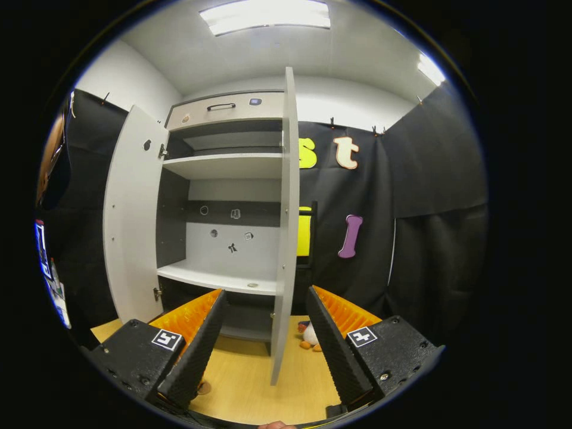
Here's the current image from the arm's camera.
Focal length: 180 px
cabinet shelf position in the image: (218, 277)
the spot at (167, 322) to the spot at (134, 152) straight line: 63.8 cm.
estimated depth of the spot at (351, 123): 111.9 cm.
